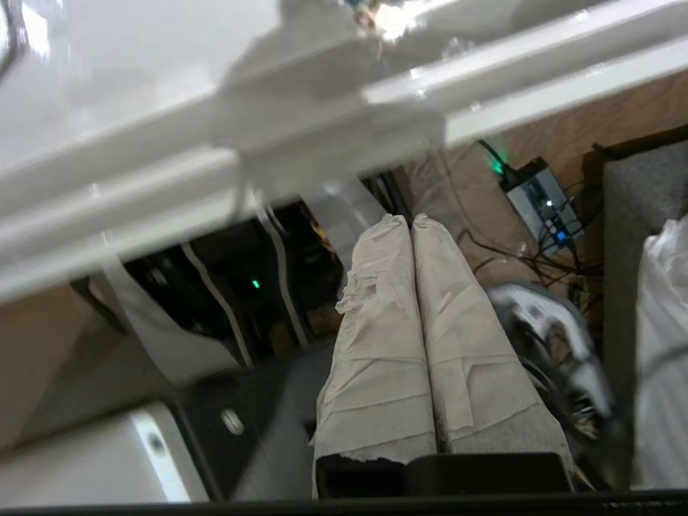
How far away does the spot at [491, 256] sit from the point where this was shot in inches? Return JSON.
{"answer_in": 39.5}

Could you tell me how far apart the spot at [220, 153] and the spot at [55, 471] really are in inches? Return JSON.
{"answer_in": 10.6}

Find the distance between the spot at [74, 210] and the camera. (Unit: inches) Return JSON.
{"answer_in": 14.2}

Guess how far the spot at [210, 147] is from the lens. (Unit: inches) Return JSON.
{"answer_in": 13.6}

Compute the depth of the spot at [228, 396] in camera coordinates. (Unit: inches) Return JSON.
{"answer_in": 13.1}

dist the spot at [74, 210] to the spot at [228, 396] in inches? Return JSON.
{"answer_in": 7.3}

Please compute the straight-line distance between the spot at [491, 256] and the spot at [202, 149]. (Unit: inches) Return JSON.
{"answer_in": 31.0}

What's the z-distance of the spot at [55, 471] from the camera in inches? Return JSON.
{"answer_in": 14.0}

